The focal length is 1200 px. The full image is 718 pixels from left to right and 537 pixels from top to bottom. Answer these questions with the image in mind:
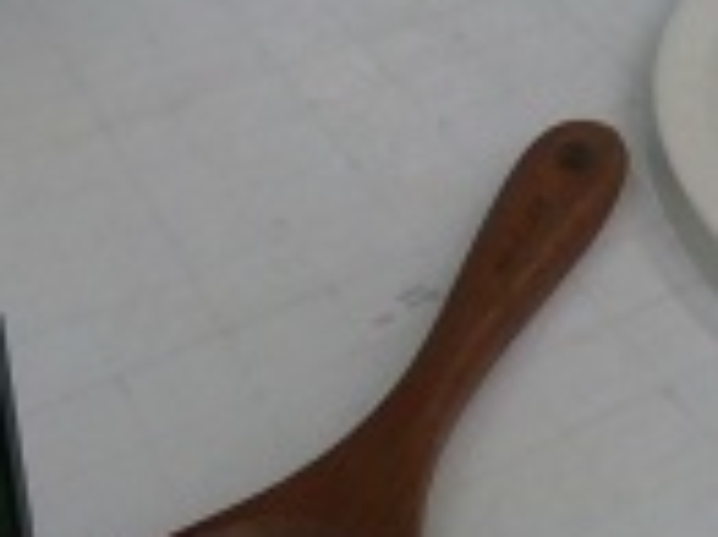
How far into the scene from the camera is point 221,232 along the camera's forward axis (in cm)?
27.2

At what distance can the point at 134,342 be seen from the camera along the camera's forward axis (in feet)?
0.82

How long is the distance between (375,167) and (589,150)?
0.05 meters

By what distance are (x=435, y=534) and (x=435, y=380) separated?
28 millimetres

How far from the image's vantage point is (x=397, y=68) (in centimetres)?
31.1

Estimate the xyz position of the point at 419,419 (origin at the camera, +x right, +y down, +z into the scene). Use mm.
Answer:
(11, 27, 214)

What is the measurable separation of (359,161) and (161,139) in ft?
0.16

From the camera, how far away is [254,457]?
0.23 meters

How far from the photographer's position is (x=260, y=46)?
1.057ft

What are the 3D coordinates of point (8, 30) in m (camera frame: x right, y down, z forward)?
(-0.095, -0.065, 0.337)

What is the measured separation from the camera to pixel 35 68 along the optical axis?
323mm

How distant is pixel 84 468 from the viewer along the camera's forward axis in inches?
8.96

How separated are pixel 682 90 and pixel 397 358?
0.10 m

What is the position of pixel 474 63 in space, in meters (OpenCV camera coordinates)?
(0.030, -0.053, 0.310)

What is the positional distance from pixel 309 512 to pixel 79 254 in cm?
9.9

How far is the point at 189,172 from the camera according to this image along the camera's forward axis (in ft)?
0.94

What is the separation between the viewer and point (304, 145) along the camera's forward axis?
0.29 metres
